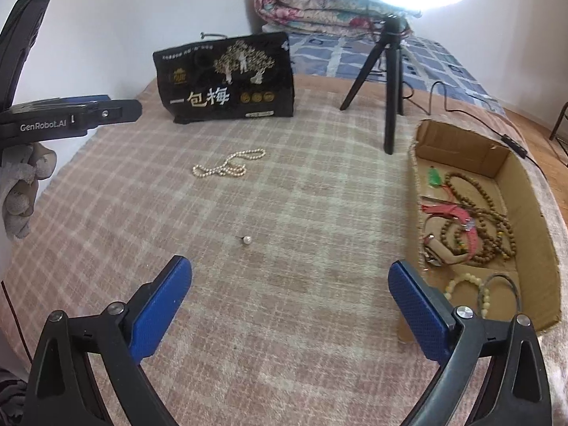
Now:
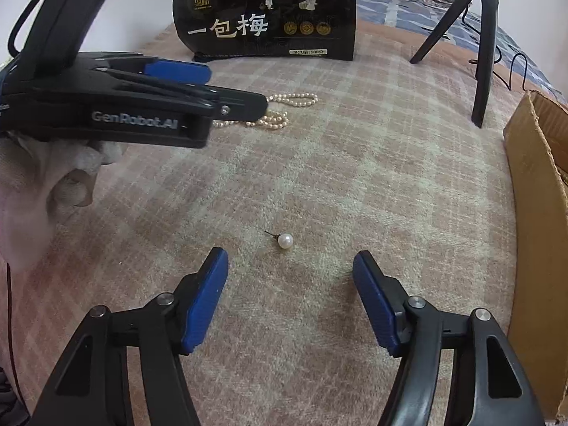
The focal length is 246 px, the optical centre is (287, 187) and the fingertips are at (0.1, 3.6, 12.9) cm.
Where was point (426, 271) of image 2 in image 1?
[332, 250]
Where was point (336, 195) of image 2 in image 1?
[275, 213]
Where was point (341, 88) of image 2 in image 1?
[281, 142]
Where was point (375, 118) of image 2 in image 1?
[303, 162]
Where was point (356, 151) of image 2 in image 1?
[288, 186]
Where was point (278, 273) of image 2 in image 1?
[245, 257]
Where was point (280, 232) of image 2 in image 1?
[244, 236]
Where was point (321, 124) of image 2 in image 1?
[267, 170]
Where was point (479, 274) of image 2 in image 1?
[372, 250]
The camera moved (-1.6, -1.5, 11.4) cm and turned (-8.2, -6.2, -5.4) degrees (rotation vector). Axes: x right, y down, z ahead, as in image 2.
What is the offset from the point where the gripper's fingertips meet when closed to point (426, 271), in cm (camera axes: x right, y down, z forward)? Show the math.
Match in image 1: (332, 250)
Lens distortion: too large to triangulate
Estimated depth ≈ 12.1 cm
Right of the camera ≈ 8.1 cm
Down from the camera ≈ 4.9 cm
Offset = (right, down, depth) - fingertips = (8.1, 4.9, 12.1) - (0.1, 3.6, 12.9) = (8.0, 1.3, -0.8) cm
Between the fingers? no
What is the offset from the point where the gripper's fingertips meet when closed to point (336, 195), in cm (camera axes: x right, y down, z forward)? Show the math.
Match in image 1: (275, 213)
Lens distortion: small
Without the rotation = (275, 213) rotated by (8.2, 6.2, 5.4) degrees = (301, 178)
Shift in x = 301 - 336 = -35 px
Pixels from centre = 301 - 287 = 14 px
Depth = (focal length · move right - pixels from centre · move ahead) / shift = (246 · (-1.6) - 14 · 11.4) / (-35) = (-393.6 - 159.6) / (-35) = -553.2 / (-35) = 15.8 cm
Right of the camera = (x - centre x) · depth / focal length = (336 - 287) · 15.8 / 246 = 3.1 cm
Down from the camera = (y - centre y) · depth / focal length = (195 - 187) · 15.8 / 246 = 0.5 cm
Offset = (right, down, depth) - fingertips = (3.1, 0.5, 15.8) - (0.1, 3.6, 12.9) = (3.0, -3.1, 2.9) cm
Between the fingers? no
